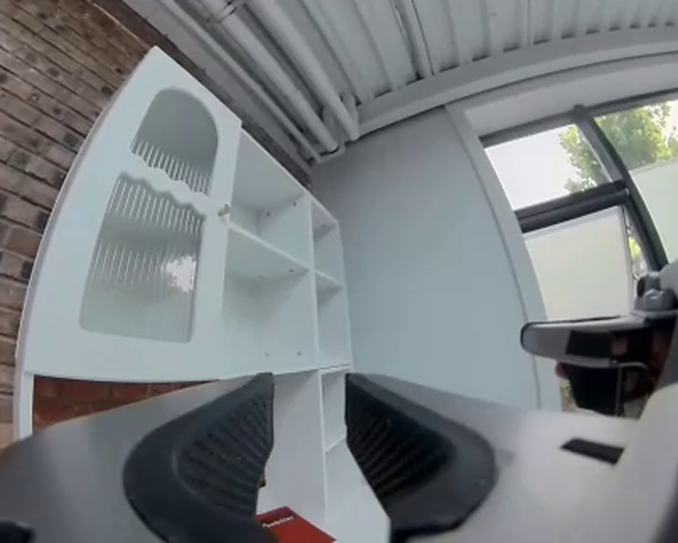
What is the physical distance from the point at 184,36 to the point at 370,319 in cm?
171.5

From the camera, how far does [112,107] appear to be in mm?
278

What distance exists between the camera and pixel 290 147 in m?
1.633

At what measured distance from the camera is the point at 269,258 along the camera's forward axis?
737 mm

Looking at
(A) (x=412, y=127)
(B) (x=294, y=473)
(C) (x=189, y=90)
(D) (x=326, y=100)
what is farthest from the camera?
(A) (x=412, y=127)

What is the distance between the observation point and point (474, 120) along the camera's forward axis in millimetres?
1496

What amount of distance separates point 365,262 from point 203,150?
3.609 ft

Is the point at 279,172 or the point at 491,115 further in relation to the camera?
the point at 491,115

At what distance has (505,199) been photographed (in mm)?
1225

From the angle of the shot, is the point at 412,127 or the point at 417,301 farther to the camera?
the point at 412,127

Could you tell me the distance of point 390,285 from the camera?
4.467 ft

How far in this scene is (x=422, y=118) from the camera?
155.5cm

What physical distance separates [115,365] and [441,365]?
1.234 m

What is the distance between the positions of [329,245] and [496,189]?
3.161 feet

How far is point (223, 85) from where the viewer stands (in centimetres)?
104.6

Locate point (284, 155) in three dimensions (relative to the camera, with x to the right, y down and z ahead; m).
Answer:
(-0.347, -0.752, 1.522)

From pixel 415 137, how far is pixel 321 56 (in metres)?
0.808

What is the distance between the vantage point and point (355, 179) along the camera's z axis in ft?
5.391

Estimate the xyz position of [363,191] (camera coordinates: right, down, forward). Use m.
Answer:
(0.163, -0.514, 1.591)

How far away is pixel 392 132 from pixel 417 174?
42.3 cm

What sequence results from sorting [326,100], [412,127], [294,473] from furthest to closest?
[412,127], [326,100], [294,473]

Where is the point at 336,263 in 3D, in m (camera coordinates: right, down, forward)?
(-0.011, -0.034, 1.169)
